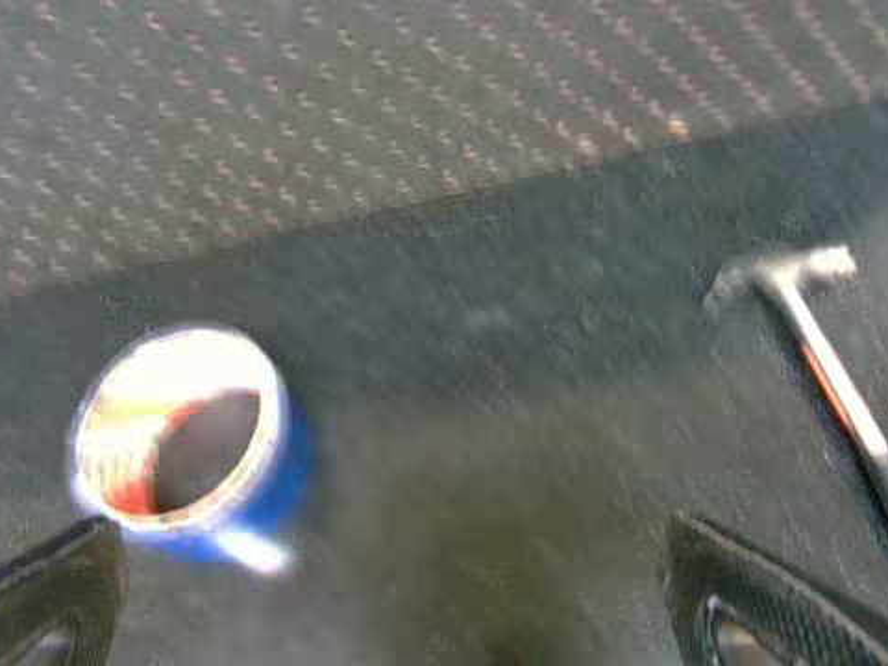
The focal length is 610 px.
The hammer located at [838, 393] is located 0.239 m from the end effector's fingertips.
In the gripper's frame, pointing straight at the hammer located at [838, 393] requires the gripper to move down.
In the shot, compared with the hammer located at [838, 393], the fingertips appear lower.
